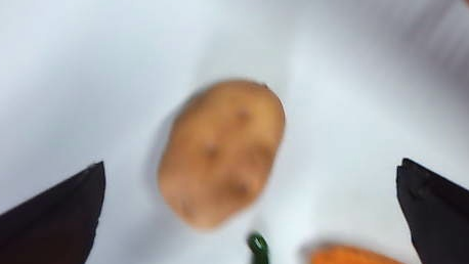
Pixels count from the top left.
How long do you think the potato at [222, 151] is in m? 0.090 metres.
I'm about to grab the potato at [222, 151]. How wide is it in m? 0.064 metres.
